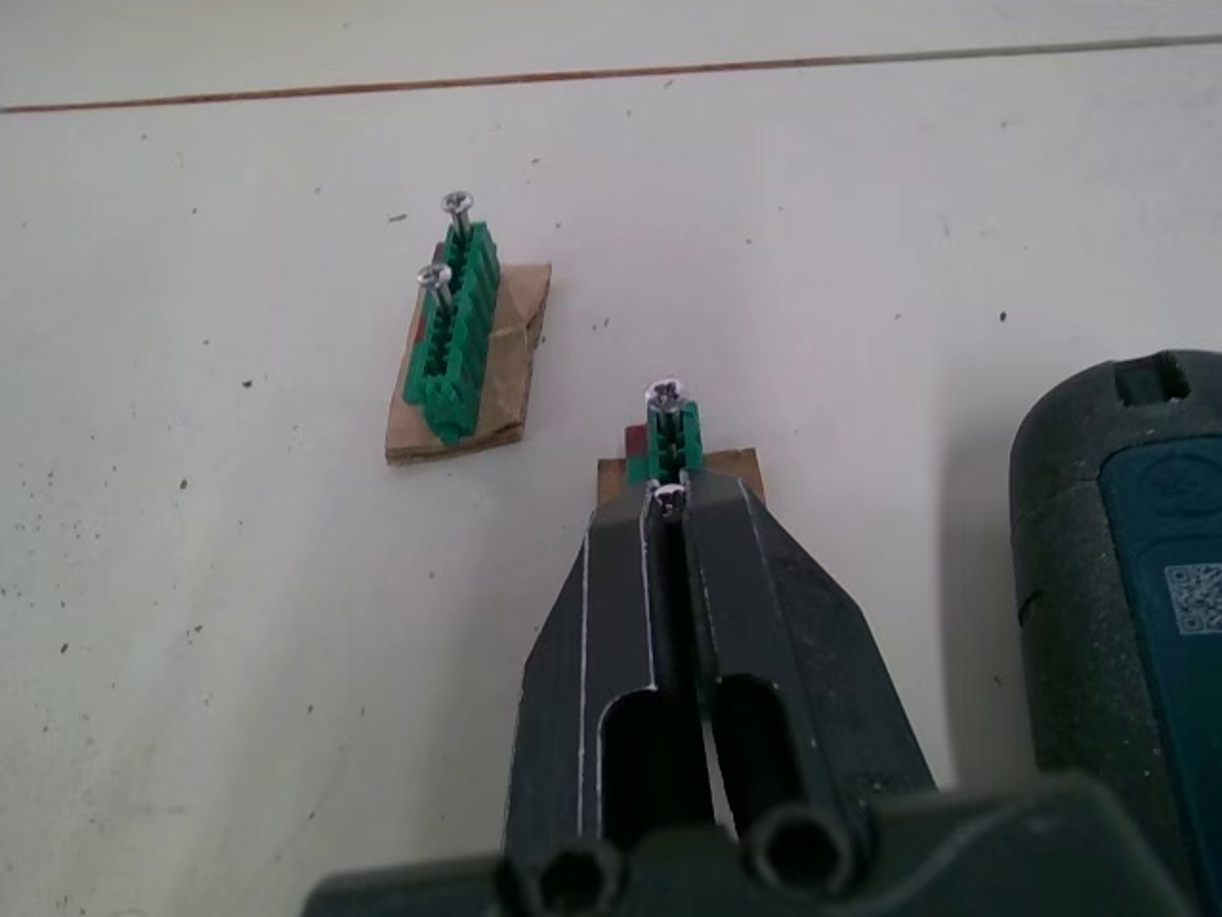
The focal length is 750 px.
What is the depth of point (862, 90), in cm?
17.2
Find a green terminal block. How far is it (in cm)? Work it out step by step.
Pixel: (447, 363)
Opposite edges: (418, 325), (488, 337)
Size in the image = √((488 - 418)² + (337 - 325)²) = 71 px
Physical size ≈ 1.2 cm
Distance from the camera = focal length · physical size / size in the image = 750 · 1.2 / 71 = 12.7 cm
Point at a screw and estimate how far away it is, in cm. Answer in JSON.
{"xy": [455, 201], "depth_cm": 13.9}
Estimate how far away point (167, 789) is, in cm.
9.9
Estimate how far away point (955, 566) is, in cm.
10.9
